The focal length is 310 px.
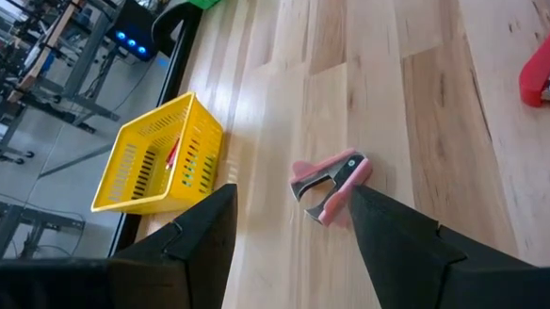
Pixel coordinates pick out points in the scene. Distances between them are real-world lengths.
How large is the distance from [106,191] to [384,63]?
0.33 metres

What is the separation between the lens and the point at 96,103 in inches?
135.77

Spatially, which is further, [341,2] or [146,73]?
[146,73]

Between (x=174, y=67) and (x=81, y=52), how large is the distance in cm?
345.1

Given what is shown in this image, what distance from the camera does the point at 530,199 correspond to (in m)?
0.15

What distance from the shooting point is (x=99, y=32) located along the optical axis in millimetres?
3208

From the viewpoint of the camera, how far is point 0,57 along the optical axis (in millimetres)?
2893

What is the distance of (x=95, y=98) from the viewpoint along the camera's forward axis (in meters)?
3.34

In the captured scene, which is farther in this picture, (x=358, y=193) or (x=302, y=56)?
(x=302, y=56)

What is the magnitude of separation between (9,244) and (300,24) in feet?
11.16

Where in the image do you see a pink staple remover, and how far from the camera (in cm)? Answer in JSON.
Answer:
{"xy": [344, 171], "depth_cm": 20.9}

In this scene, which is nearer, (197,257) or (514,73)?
(197,257)

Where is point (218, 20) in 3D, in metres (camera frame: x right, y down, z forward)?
(-0.092, -0.216, 0.486)

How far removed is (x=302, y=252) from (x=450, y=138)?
4.81 inches

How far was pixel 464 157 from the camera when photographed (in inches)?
6.98

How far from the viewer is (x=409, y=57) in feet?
0.75

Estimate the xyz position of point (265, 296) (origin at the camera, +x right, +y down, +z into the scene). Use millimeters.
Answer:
(-7, 103, 222)

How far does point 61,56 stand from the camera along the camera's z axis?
300.0cm
